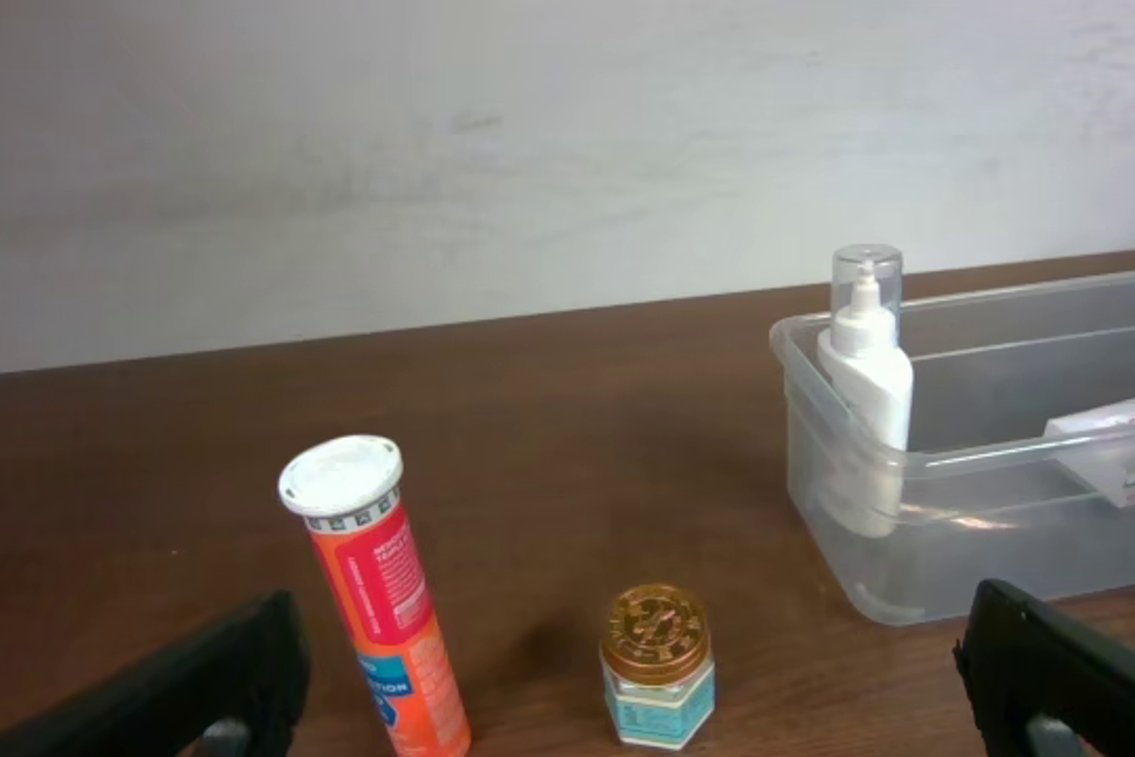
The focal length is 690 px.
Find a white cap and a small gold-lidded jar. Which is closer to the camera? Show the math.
White cap: at (341, 474), depth: about 19.7 cm
Small gold-lidded jar: at (654, 640), depth: about 24.1 cm
Depths: 19.7 < 24.1
Answer: white cap
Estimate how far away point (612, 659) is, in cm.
24.0
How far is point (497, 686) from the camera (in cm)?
28.7
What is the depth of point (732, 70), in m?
0.55
